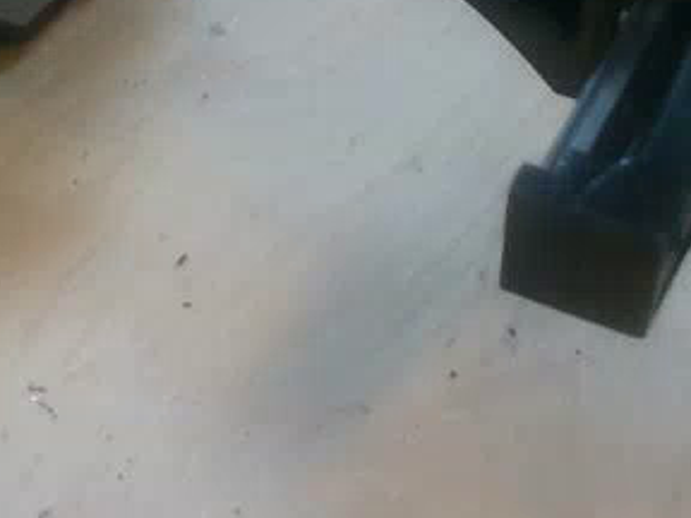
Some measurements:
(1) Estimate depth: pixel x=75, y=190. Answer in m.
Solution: 0.373 m
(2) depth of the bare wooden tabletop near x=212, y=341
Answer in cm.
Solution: 35.2 cm
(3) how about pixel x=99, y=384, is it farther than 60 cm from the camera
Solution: nope
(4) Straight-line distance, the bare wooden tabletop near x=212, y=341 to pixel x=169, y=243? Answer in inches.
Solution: 1.2 in
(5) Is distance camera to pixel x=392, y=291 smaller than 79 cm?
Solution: yep
